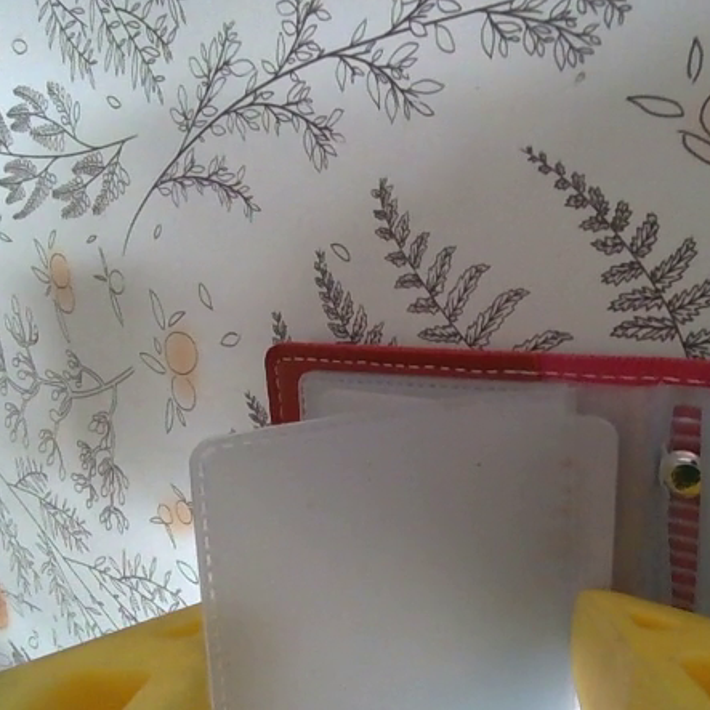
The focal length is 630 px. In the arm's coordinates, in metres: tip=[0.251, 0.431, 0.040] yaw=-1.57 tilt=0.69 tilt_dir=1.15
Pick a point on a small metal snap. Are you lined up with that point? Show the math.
Small metal snap: pixel (680, 467)
Where the gripper would land, going straight down: (416, 621)
Gap right in the picture ~ 0.031 m
Gap up in the picture ~ 0.023 m
Picture right, in the arm's axes = (cos(yaw), sin(yaw)) = (cos(-1.57), sin(-1.57)) = (0.001, -1.000)
Picture up, in the arm's axes = (-sin(yaw), cos(yaw)) = (1.000, 0.001)
Move = gap right * picture right + gap up * picture up = 0.031 * (0.001, -1.000) + 0.023 * (1.000, 0.001) = (0.023, -0.031) m
New position = tip + move = (0.251, 0.431) + (0.023, -0.031) = (0.274, 0.400) m
Distance to move = sqrt(0.023**2 + (-0.031)**2) = 0.039 m
Lined up (within 0.02 m)? 0.039 >= 0.02, so no
